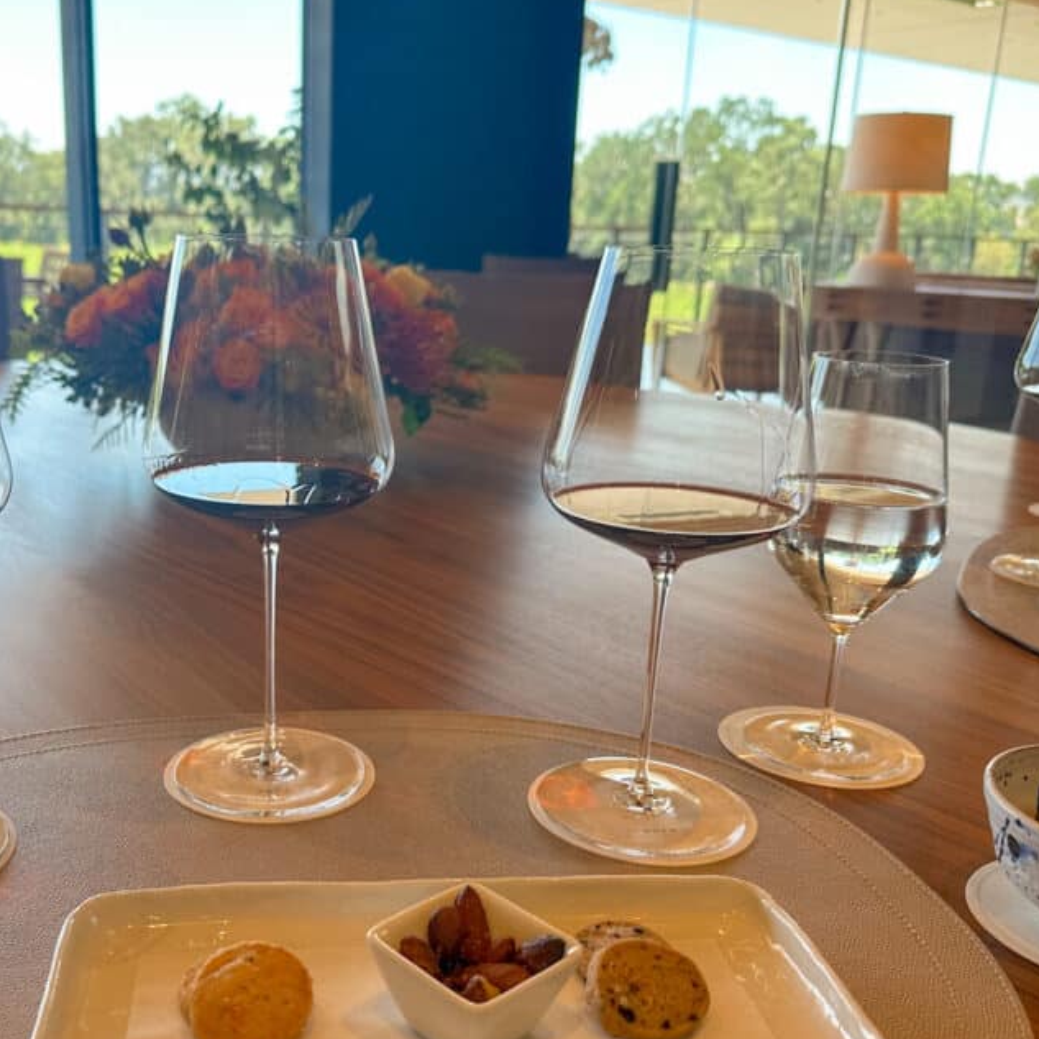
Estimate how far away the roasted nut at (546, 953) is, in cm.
49.7
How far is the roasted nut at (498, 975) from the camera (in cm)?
48.5
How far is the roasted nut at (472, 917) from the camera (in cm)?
52.6
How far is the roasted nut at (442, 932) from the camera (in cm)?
52.1
